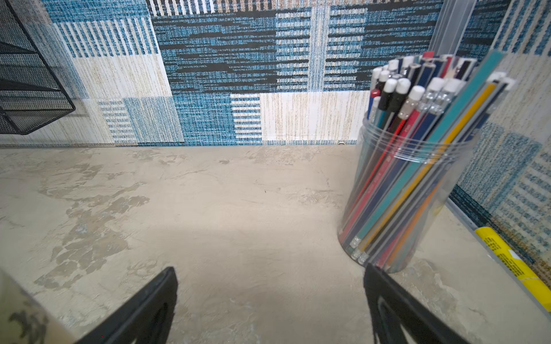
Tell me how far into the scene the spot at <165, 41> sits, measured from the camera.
41.0 centimeters or so.
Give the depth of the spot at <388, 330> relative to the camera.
The camera is 8.1 centimeters from the spot at <388, 330>.
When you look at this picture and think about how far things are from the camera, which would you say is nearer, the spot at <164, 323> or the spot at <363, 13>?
That's the spot at <164, 323>.
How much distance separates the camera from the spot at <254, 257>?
23.6 centimeters.
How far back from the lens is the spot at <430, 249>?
I'd say 23.8 centimeters.
